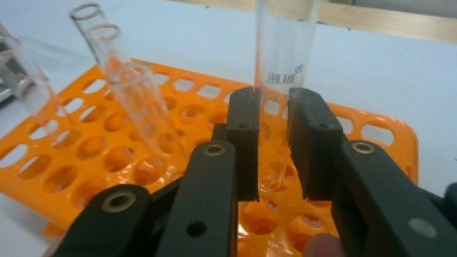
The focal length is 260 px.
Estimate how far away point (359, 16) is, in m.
0.37
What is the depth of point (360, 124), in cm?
15.5
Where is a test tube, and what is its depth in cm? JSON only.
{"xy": [25, 81], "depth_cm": 12.8}
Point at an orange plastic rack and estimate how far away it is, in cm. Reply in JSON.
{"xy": [52, 177], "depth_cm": 14.6}
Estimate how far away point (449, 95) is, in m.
0.23
